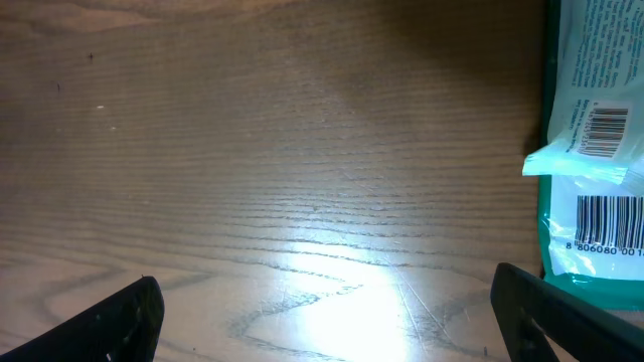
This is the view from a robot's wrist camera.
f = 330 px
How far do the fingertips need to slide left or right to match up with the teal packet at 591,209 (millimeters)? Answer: Right 142 mm
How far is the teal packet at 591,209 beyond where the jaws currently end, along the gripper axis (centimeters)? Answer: 7.7 cm
